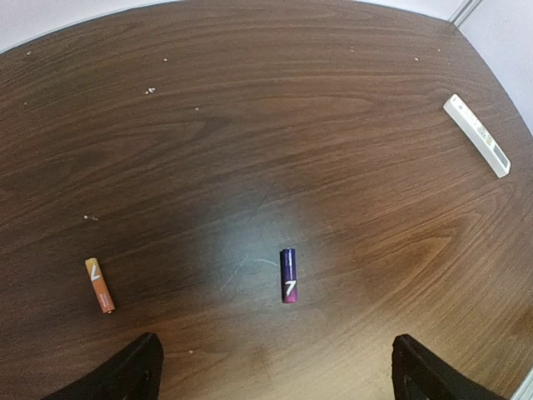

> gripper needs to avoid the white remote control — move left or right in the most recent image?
left
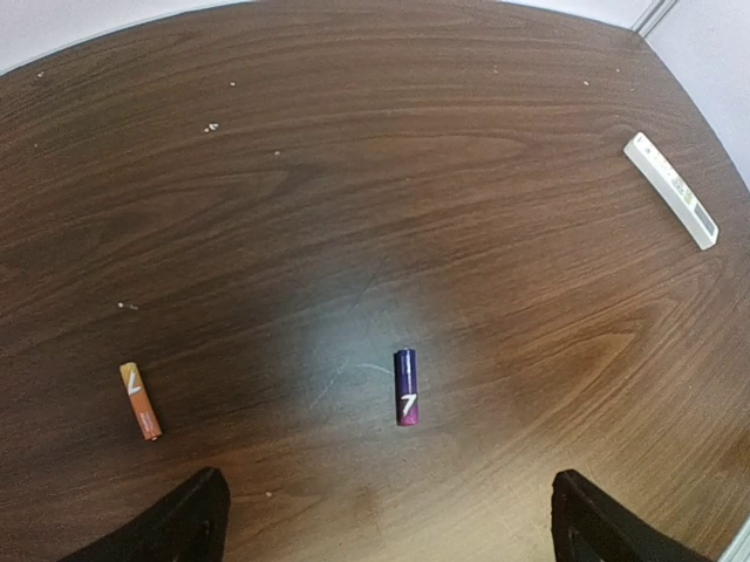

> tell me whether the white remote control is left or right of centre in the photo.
right
